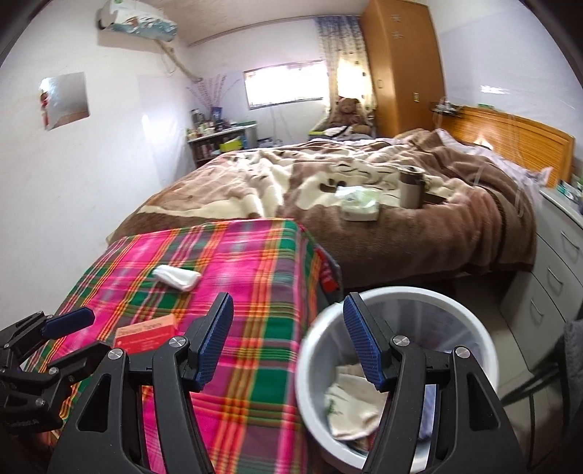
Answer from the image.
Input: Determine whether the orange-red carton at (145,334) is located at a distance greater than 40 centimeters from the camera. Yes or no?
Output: no
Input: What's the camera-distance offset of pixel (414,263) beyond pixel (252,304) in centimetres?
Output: 23.5
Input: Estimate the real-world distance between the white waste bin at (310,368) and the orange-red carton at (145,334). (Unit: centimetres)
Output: 22.4
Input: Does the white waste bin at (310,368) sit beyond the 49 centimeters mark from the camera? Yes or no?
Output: no
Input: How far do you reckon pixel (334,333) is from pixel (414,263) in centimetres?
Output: 40.1
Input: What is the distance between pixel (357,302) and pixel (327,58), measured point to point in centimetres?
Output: 269.5
